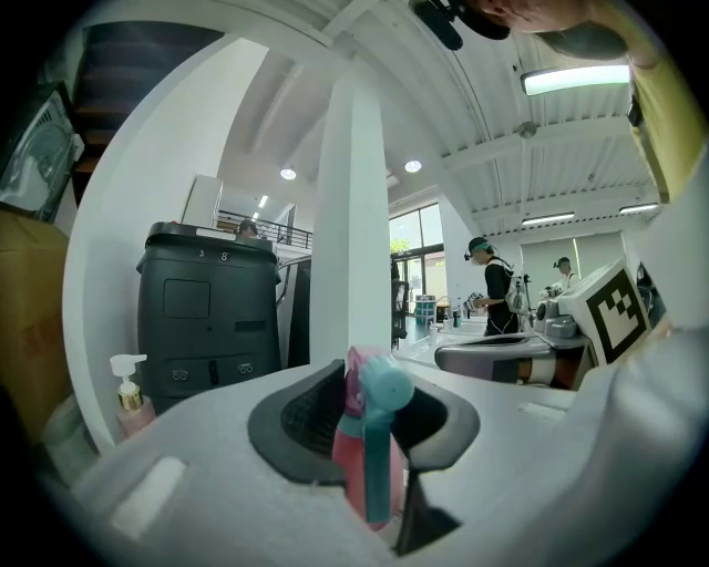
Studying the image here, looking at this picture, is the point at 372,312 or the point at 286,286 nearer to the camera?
the point at 372,312

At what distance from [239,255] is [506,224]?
5.14 m

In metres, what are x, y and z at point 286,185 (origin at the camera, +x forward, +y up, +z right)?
(4.947, 3.254, -2.376)

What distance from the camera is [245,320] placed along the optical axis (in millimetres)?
531

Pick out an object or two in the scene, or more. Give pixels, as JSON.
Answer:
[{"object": "bottle", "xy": [371, 443]}]

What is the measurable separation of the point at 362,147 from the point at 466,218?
3.32 metres

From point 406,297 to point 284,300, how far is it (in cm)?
117.1

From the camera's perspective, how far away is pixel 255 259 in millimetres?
579

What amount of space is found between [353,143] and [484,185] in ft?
9.31

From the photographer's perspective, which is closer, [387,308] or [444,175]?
[387,308]

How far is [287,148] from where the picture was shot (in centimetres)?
370.7

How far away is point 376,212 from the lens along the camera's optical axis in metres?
0.57

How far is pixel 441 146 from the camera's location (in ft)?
5.08

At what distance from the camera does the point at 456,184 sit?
210.3 cm

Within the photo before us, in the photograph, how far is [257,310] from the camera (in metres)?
0.57

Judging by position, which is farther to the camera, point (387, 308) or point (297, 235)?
point (297, 235)

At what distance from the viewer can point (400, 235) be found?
19.622 feet

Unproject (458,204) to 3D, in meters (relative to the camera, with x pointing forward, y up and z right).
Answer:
(2.462, 1.328, 1.724)
